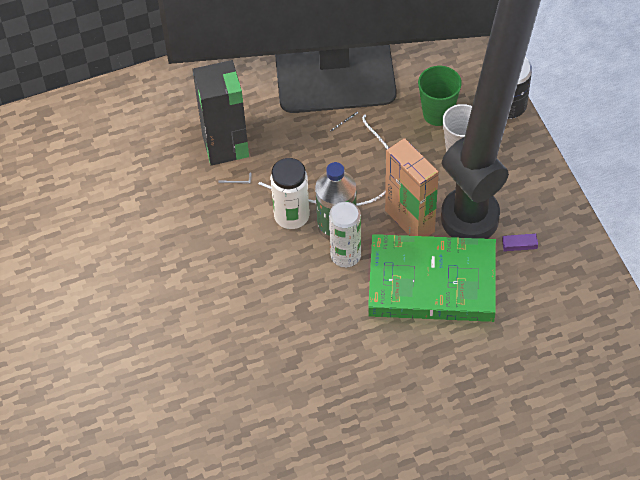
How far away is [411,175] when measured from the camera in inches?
101.05

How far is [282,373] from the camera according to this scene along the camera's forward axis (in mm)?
2581

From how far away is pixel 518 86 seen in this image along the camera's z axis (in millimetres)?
2771

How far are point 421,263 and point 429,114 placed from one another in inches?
12.61

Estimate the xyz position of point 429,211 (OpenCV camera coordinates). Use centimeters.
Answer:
(18.8, -4.9, 265.2)

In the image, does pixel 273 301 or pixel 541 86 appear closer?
pixel 273 301

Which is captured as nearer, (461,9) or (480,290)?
(480,290)

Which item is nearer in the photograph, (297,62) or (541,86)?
(297,62)

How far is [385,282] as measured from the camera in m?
2.63

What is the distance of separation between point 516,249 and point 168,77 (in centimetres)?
74.7

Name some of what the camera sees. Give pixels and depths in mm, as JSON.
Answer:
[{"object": "jar", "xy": [290, 193], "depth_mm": 2635}, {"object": "can", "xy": [345, 234], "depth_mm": 2595}]

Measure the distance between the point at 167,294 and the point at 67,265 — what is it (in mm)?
190

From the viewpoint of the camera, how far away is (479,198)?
259.6 cm

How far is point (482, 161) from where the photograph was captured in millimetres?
2542

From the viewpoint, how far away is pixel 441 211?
271.7 cm

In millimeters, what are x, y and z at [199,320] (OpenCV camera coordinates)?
(-206, 138, 2640)

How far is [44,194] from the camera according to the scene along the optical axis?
9.154ft

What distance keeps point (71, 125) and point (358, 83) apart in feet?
1.78
